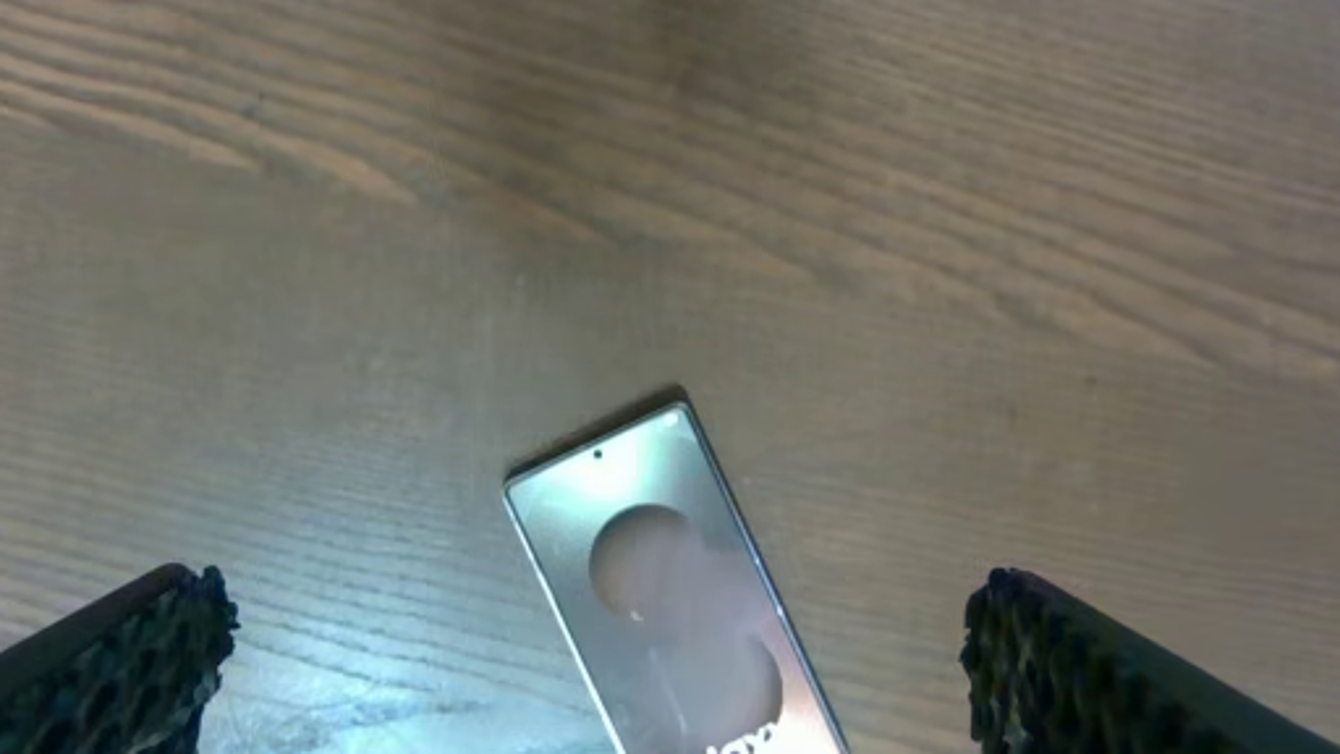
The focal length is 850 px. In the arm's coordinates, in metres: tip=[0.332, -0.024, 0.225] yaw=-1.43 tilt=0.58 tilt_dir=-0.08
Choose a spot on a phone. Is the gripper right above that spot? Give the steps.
Phone: at (660, 553)
Going straight down, the gripper lands at: (512, 469)
Offset right in the image ≈ 0.058 m
Offset up in the image ≈ -0.032 m
Image right, in the arm's axes = (cos(yaw), sin(yaw)) = (cos(-1.43), sin(-1.43)) = (0.140, -0.990)
Image up, in the arm's axes = (-sin(yaw), cos(yaw)) = (0.990, 0.140)
Move = offset right × image right + offset up × image up = 0.058 × (0.140, -0.990) + (-0.032) × (0.990, 0.140) = (-0.024, -0.062) m
Goal = tip + move = (0.332, -0.024) + (-0.024, -0.062) = (0.308, -0.086) m
Length of the move = √((-0.024)² + (-0.062)²) = 0.066 m
Lined up (within 0.02 m)? 0.066 ≥ 0.02, so no
